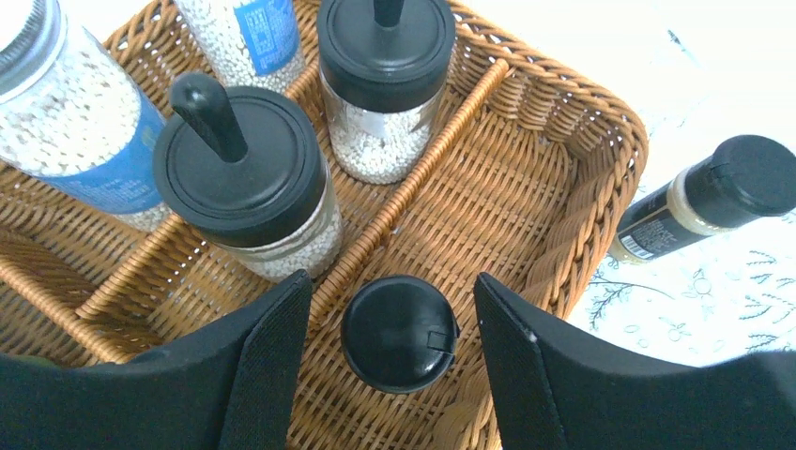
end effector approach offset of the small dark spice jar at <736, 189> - 1.8 in
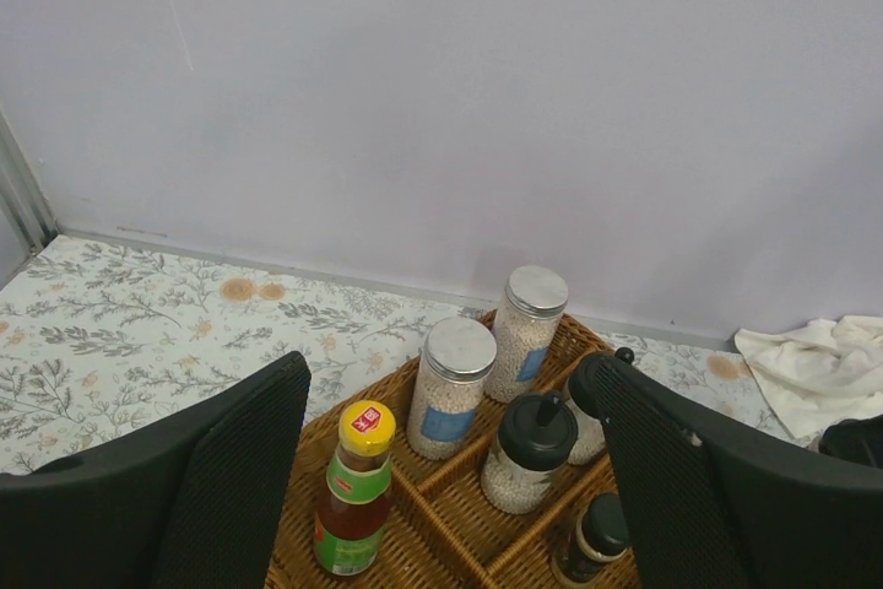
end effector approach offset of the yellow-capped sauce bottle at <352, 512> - 1.3 in
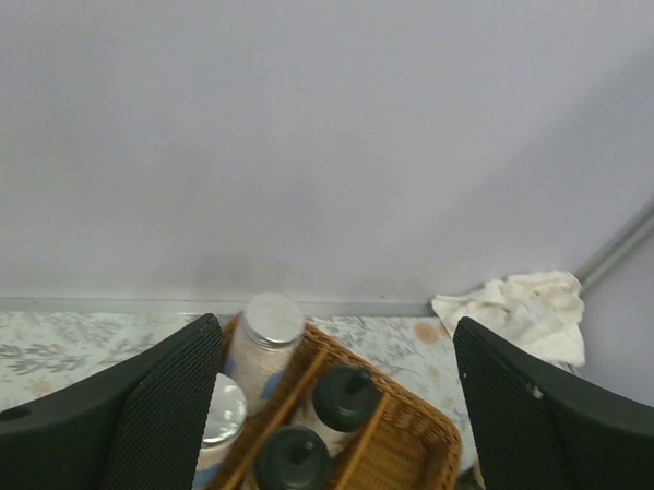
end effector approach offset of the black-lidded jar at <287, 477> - 1.2 in
